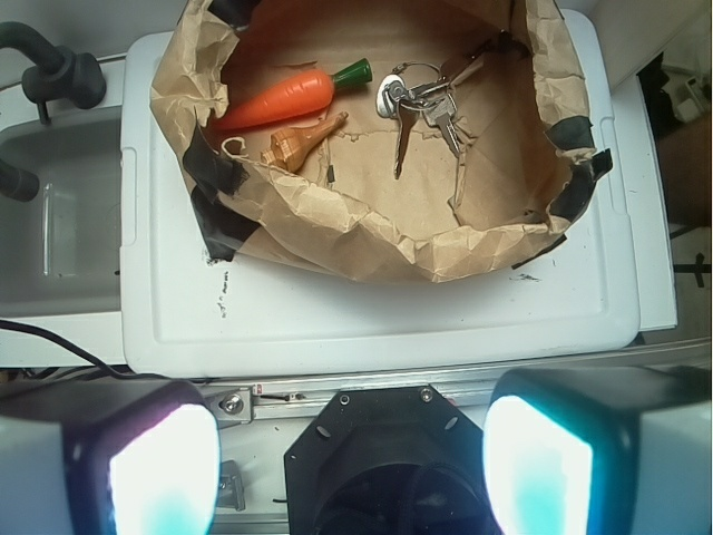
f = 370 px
Need depth of the shell at (300,143) from the camera.

27.0 centimetres

Give the depth of the carrot at (284,100) relative to the camera.

28.2 centimetres

Can you measure the carrot at (284,100) to the shell at (300,143)?

4.2 centimetres

Is the paper bag at (367,240) located more distant from the camera compared to pixel (51,140)? True or false?

false

Tell me the distance between pixel (484,143) and the paper bag at (367,240).

17.1 centimetres

What's the distance to pixel (457,52) from the camera position?

29.0 centimetres

Is pixel (289,140) at less than 40 centimetres from the camera? True or false?

true

